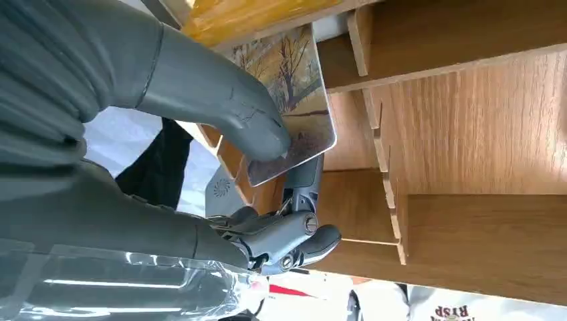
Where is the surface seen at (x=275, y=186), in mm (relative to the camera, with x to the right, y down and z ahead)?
(-7, 20, 234)

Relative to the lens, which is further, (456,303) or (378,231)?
(456,303)

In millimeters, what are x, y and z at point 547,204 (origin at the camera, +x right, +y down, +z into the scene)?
(182, 29, 198)

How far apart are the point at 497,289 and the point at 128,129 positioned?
8.177 ft

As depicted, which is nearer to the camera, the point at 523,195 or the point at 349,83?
the point at 349,83

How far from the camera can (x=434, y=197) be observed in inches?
9.09

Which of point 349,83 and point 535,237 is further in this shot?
point 535,237

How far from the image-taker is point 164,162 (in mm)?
1343

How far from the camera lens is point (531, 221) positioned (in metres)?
0.20

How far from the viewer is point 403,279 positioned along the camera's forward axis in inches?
8.22

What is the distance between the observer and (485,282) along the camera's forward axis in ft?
0.62

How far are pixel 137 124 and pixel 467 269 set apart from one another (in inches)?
92.43

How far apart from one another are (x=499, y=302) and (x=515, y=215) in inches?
24.05

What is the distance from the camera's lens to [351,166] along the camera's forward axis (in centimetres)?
23.7

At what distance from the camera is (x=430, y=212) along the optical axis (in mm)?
226

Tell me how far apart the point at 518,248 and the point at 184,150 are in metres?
1.43

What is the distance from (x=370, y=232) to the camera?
0.21m
